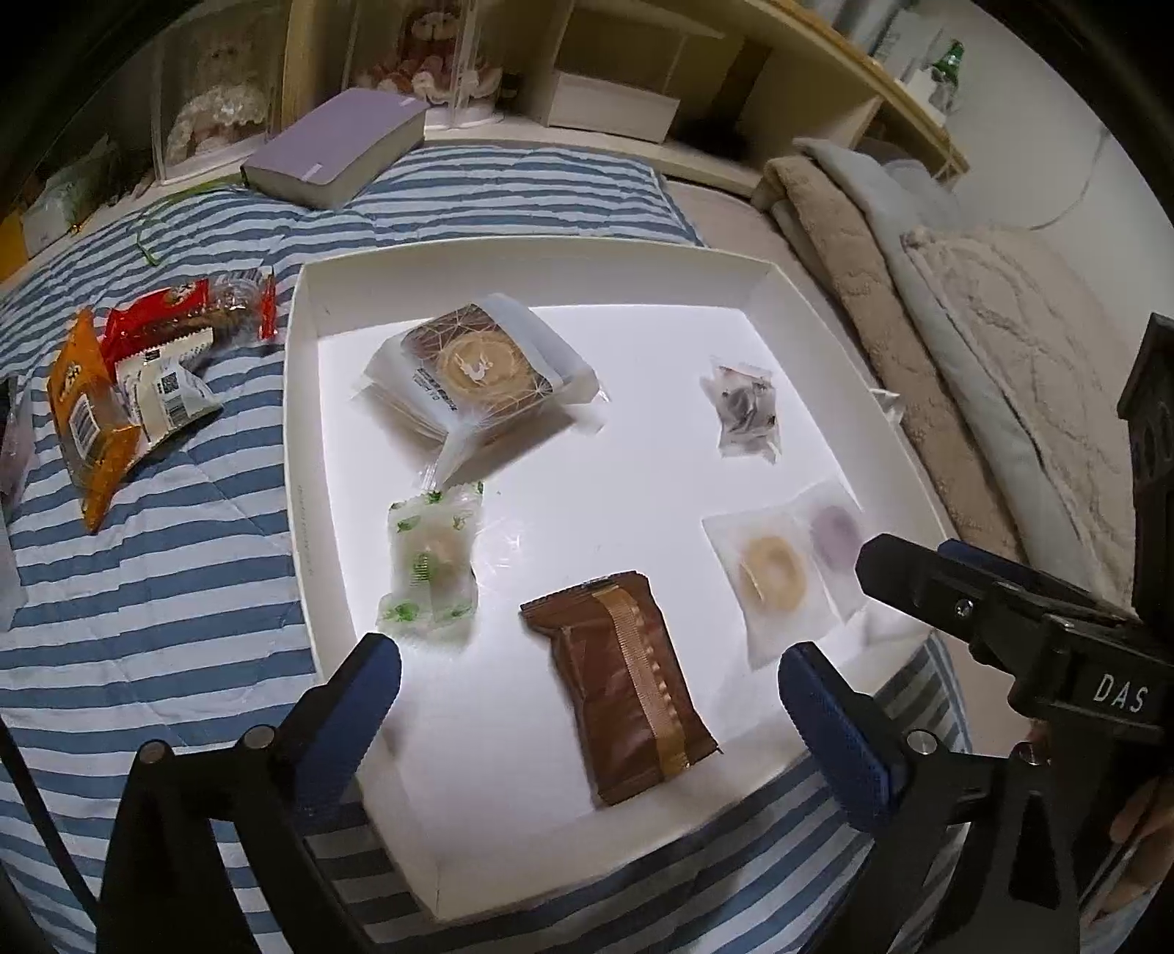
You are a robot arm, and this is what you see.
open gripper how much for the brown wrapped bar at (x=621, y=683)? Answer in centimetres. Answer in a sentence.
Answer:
That'd be about 4.3cm.
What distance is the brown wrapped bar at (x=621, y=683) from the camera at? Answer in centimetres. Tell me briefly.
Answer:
Close to 16.0cm.
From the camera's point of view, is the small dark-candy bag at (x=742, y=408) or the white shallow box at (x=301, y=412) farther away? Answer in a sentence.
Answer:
My answer is the small dark-candy bag.
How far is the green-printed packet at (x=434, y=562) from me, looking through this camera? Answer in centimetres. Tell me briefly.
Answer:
About 16.2cm from the camera.
